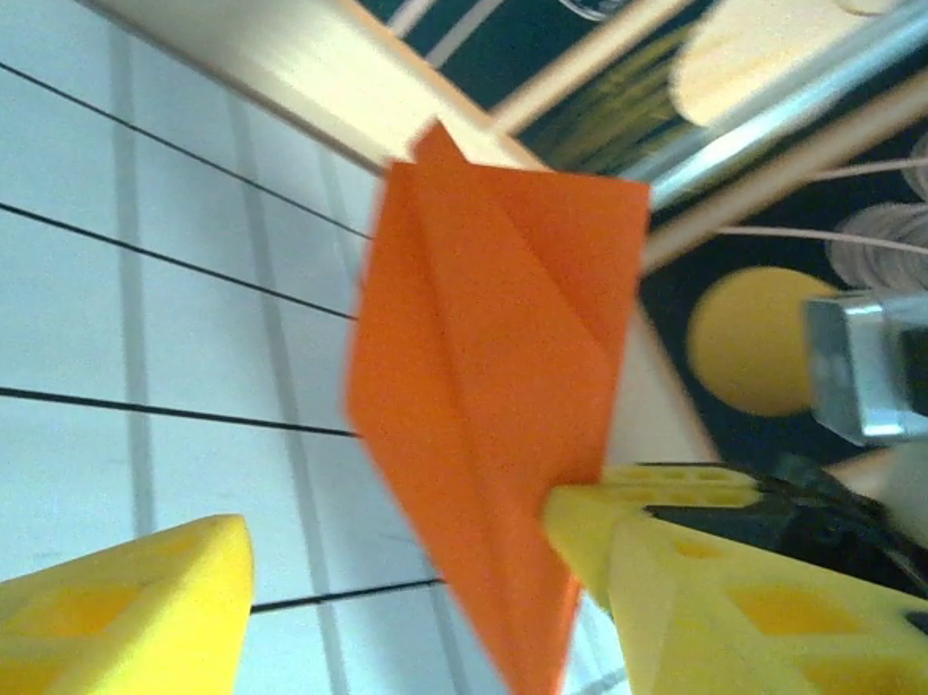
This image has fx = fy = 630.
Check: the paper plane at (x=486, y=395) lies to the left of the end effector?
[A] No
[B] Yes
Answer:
[A]
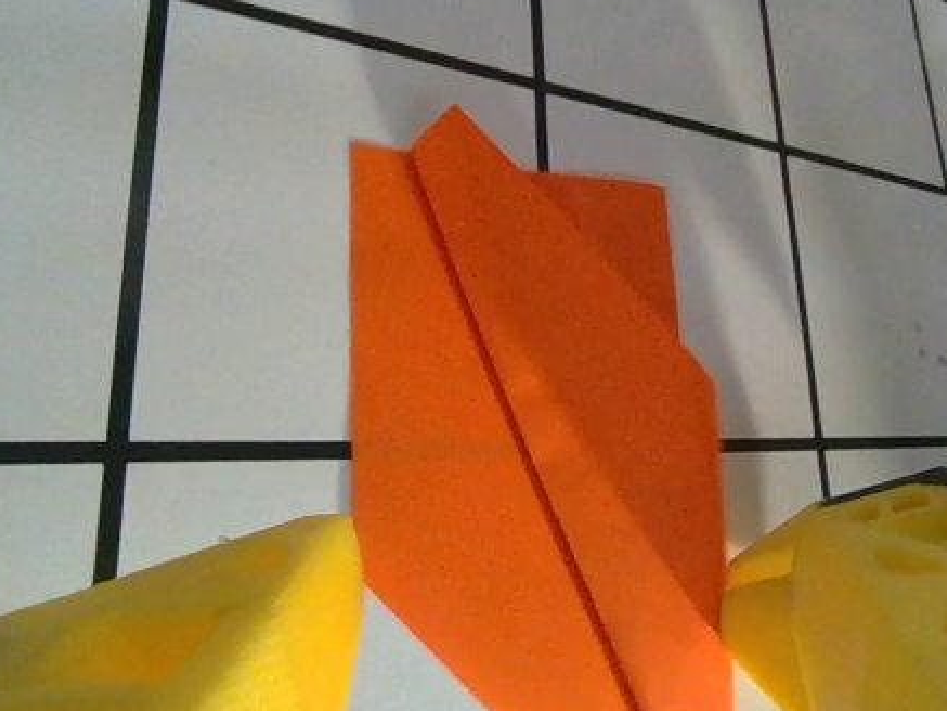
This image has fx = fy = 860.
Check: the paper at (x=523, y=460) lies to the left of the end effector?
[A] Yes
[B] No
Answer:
[A]
